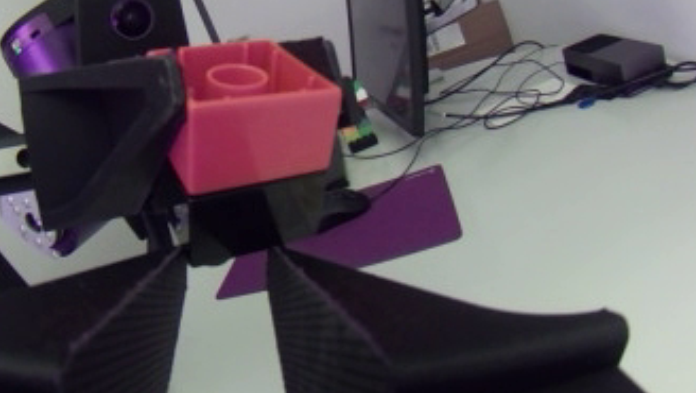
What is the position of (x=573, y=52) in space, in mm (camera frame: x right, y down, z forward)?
(488, -275, 904)

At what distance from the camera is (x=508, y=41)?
2.03m

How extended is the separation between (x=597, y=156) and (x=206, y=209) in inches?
26.45

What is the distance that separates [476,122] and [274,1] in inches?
76.60

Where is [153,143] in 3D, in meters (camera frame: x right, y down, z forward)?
(-0.037, -0.010, 0.087)

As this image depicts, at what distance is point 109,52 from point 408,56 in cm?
67.1

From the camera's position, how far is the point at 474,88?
113.5 centimetres

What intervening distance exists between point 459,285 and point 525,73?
0.76 m

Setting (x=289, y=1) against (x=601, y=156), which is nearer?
(x=601, y=156)

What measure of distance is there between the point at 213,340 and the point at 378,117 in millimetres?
806

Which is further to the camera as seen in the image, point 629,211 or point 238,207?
point 629,211

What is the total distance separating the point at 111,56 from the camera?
172 mm

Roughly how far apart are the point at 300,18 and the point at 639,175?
2.32 metres

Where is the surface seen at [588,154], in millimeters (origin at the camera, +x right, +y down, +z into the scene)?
(360, -49, 649)

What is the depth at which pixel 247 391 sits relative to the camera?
1.528ft

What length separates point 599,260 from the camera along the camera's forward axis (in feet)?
1.48

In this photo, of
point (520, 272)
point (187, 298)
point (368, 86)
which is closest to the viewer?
point (520, 272)

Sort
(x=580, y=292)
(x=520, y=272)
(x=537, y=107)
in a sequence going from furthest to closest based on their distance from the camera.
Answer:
1. (x=537, y=107)
2. (x=520, y=272)
3. (x=580, y=292)

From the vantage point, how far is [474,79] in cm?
115.8

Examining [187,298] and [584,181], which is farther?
[187,298]

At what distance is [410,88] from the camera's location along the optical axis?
31.56 inches

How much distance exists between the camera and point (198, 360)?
54.1 cm

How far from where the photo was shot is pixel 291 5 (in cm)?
252.2
